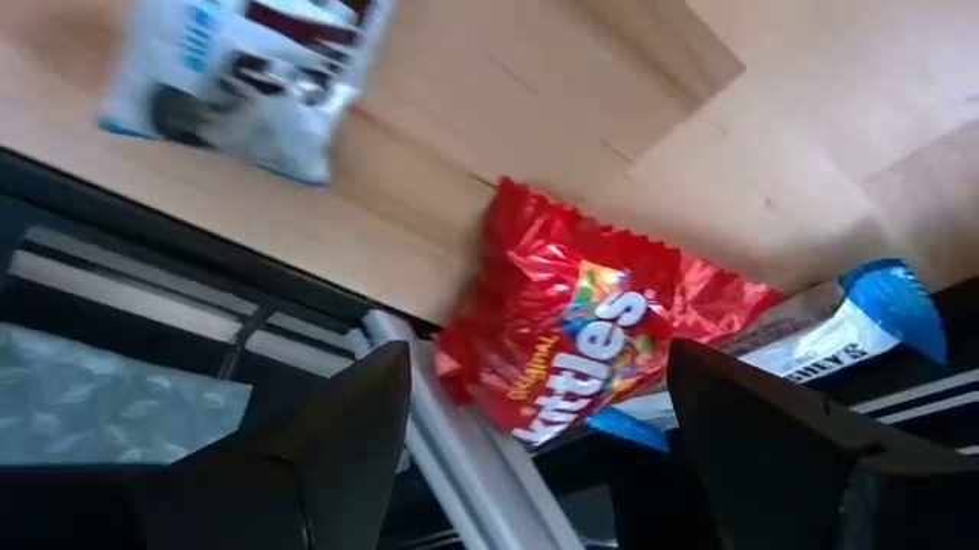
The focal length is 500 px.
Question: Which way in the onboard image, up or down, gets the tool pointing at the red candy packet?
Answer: up

